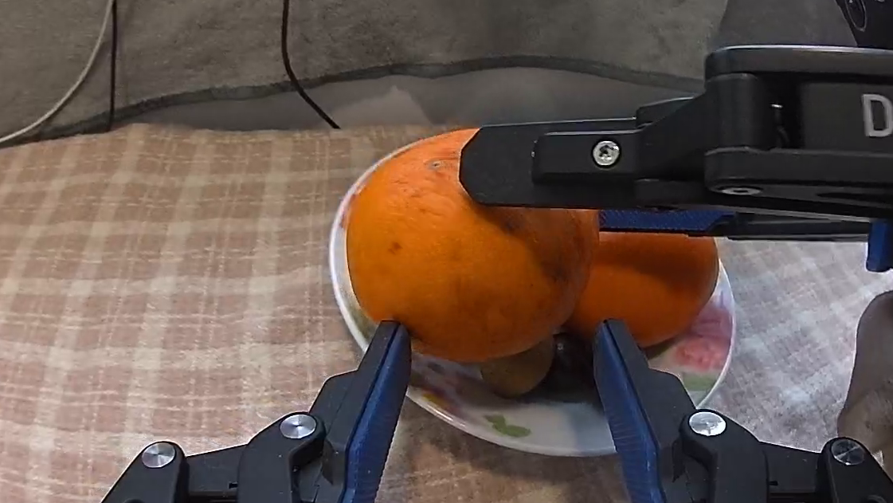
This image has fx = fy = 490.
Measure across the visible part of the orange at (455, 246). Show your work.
Real size: about 6.5 cm
Endpoints: (363, 185), (564, 319)
Apparent size = sqrt((564 - 363)^2 + (319 - 185)^2) = 242 px
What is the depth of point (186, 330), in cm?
16.9
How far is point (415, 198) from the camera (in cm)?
12.1
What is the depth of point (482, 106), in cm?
36.0
